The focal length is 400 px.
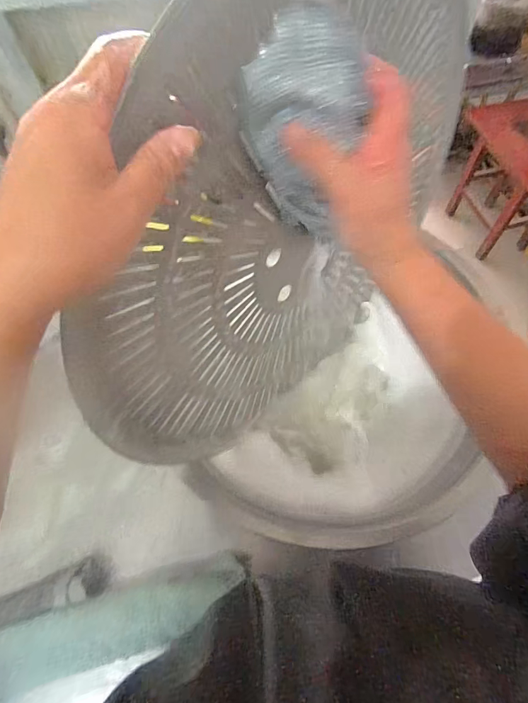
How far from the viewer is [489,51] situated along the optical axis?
1406 mm

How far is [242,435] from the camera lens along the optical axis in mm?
537

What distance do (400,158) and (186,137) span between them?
13.8 cm

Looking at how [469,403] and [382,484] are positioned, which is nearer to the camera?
[469,403]

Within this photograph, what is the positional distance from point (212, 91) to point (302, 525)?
45.8 cm

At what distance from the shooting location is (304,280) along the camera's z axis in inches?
18.34

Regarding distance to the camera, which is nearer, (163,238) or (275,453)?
(163,238)

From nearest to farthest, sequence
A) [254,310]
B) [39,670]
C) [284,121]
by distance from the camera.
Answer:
[284,121], [254,310], [39,670]

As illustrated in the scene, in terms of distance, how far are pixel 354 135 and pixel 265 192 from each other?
0.327ft

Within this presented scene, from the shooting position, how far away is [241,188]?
0.994 feet

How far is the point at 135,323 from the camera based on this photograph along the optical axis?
295mm

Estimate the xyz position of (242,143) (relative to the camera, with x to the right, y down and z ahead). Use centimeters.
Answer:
(-1.4, -14.6, 27.3)

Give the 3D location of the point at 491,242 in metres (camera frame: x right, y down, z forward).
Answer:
(0.956, -0.457, 1.564)

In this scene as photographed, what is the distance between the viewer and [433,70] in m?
0.392

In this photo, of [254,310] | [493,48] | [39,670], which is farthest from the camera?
[493,48]

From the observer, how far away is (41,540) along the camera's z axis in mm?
581

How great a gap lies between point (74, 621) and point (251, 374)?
1.222ft

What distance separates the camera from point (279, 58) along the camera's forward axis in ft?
0.756

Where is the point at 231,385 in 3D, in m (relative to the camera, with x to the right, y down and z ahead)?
(-0.036, 0.039, 0.466)

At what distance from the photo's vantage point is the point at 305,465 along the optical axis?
1.756 feet

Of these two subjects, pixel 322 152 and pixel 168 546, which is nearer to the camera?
pixel 322 152

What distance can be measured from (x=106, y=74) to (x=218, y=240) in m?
0.151

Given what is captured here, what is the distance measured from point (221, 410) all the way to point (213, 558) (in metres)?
0.218
